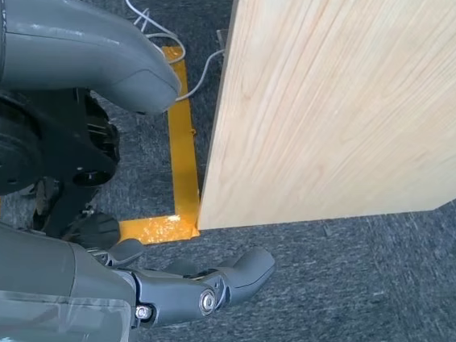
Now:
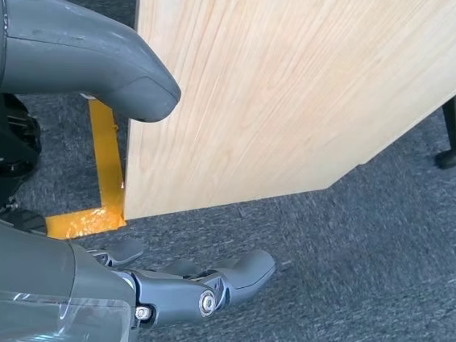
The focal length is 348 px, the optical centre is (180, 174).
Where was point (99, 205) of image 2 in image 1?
[172, 212]
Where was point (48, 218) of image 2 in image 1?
[122, 223]
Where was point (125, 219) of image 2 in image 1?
[198, 229]
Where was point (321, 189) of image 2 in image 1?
[426, 210]
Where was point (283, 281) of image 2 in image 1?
[374, 315]
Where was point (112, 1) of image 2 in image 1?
[195, 0]
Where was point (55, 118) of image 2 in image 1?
[133, 121]
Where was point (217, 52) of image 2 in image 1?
[325, 53]
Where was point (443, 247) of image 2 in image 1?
out of view
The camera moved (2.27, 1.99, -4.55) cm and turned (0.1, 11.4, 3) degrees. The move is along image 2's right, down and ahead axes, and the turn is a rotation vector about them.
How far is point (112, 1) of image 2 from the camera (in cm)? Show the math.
Same point in image 1: (195, 0)
Lens distortion: small
Without the rotation = (195, 0) rotated by (-0.1, -11.4, -3) degrees = (116, 0)
Parallax in x = 116 − 112 = 4 px, too small to triangulate
Estimated depth ≈ 112.5 cm
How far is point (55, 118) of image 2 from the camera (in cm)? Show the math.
Same point in image 1: (133, 121)
Lens distortion: small
Without the rotation = (133, 121) rotated by (-0.1, -11.4, -3) degrees = (57, 124)
Parallax in y = 124 − 118 = 6 px, too small to triangulate
Estimated depth ≈ 92.8 cm
